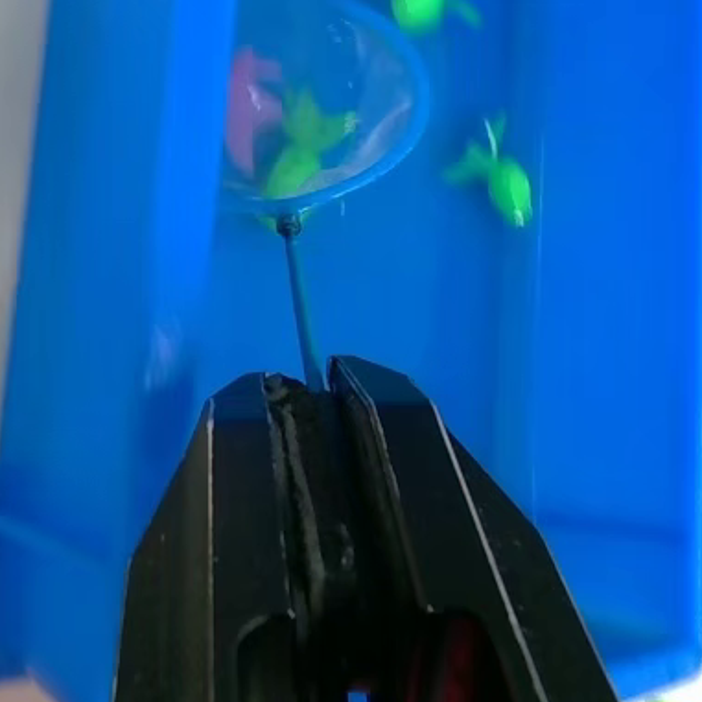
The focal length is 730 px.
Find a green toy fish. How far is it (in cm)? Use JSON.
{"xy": [487, 166], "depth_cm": 24.5}
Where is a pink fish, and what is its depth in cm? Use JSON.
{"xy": [255, 109], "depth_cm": 18.1}
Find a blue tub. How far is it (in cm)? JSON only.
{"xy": [557, 339], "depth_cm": 23.9}
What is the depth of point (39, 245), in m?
0.151
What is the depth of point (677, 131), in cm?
21.9
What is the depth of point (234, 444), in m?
0.069
